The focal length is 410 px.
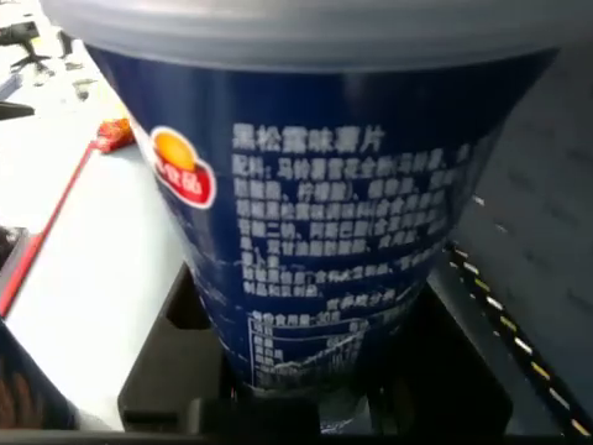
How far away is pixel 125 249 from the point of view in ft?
1.11

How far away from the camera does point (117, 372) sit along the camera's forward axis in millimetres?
249

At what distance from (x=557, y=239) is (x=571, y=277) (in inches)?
0.64

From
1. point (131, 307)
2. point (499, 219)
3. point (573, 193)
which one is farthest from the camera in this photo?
point (131, 307)

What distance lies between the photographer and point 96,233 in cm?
35.9

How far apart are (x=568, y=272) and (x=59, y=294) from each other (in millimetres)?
330

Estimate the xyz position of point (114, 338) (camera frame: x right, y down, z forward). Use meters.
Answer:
(-0.127, 0.081, 0.269)

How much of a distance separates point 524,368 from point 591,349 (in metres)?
0.03

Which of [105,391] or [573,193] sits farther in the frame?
[105,391]

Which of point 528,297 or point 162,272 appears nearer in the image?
point 528,297

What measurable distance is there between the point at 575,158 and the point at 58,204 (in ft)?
1.40

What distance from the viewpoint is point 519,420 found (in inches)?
7.18

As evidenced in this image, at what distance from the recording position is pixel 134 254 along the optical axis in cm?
33.3

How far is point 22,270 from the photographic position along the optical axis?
337mm

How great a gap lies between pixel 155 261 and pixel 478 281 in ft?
0.77

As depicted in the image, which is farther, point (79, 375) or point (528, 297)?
point (79, 375)

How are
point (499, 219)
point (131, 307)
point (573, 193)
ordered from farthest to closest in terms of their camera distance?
1. point (131, 307)
2. point (499, 219)
3. point (573, 193)

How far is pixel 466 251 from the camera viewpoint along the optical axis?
0.24 metres

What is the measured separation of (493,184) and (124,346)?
245mm

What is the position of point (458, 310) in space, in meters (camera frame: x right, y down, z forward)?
(0.086, 0.047, 0.224)

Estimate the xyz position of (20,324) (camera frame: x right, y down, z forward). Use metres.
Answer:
(-0.211, 0.078, 0.287)

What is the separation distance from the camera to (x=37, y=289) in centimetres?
31.3

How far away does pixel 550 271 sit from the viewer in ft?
0.61
